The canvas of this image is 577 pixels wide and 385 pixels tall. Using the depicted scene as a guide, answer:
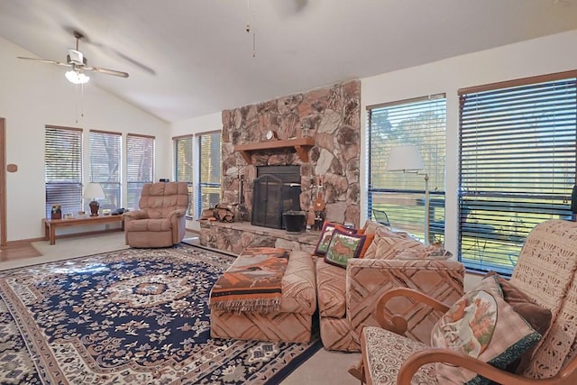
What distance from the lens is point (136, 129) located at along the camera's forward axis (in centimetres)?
680

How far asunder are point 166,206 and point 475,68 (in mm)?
5158

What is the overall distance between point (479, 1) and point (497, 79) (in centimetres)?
81

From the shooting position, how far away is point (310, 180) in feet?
14.8

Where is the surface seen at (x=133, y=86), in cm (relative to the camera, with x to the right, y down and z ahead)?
(-291, -200, 571)

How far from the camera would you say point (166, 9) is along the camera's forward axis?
11.1 feet

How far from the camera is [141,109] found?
22.4ft

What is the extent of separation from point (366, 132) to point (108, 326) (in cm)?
343

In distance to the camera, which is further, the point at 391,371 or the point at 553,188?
the point at 553,188

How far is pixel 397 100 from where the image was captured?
12.0 ft

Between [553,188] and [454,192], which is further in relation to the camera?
[454,192]

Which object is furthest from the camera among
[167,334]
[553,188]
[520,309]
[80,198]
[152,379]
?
[80,198]

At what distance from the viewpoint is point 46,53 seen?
5.37 m

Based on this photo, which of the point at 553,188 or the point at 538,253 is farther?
the point at 553,188

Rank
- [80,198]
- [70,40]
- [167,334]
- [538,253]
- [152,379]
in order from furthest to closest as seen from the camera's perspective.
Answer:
[80,198] → [70,40] → [167,334] → [152,379] → [538,253]

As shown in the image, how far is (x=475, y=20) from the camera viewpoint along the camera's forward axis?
2.70 m

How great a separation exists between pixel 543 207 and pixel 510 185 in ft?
1.05

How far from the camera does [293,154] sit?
4.75 metres

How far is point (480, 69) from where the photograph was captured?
307cm

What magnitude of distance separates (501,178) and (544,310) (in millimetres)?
2334

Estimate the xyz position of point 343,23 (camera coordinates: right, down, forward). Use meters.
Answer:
(0.55, -1.71, 3.08)

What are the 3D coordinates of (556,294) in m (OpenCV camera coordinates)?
(1.03, 0.39, 1.17)

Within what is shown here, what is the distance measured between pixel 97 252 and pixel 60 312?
2330 mm
